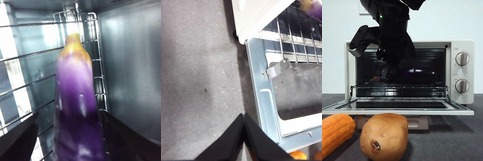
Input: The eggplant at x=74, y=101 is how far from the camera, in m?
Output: 0.106 m
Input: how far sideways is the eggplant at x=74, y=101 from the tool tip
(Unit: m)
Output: 0.002 m to the right
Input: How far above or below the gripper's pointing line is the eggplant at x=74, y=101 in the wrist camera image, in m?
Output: 0.020 m up
